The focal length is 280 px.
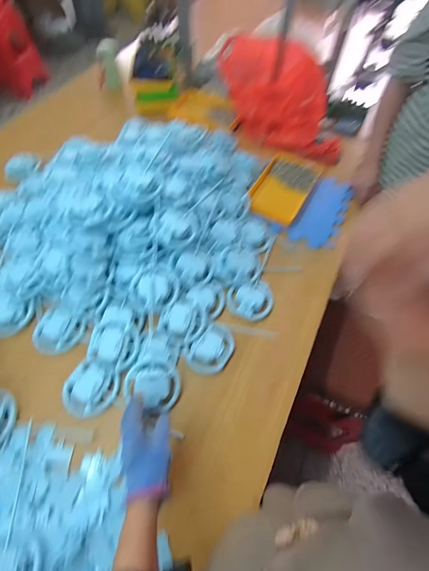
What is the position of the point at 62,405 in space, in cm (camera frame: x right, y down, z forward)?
(-29.1, 23.0, 53.9)

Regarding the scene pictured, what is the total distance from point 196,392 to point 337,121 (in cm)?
119.6

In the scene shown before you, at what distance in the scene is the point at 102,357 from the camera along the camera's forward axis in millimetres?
551

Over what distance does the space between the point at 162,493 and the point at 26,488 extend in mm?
257

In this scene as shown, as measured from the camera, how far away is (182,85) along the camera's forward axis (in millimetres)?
1124

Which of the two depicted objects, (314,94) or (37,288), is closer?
(37,288)

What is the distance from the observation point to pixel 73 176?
0.750 metres

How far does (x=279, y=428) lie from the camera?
21.20 inches

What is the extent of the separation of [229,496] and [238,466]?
4.7cm

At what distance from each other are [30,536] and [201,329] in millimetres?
419

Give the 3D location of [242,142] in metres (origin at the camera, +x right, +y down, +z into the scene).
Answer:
(0.105, -0.535, 1.057)

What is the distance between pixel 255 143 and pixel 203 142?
259mm

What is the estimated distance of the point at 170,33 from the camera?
1.467 metres

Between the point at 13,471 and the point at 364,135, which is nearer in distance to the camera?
the point at 13,471

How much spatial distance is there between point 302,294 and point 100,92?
1.215 meters

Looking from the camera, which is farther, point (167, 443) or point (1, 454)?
point (1, 454)

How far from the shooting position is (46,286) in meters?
0.645

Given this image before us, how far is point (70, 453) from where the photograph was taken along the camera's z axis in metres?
0.506

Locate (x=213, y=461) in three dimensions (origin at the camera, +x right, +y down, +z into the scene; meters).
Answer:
(-0.003, 0.319, 0.509)

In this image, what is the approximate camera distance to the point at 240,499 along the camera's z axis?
0.479 meters

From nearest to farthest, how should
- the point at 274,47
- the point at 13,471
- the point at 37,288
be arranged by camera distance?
the point at 13,471, the point at 37,288, the point at 274,47

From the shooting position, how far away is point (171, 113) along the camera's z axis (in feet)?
3.751

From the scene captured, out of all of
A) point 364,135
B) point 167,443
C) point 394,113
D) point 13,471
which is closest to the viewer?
point 167,443
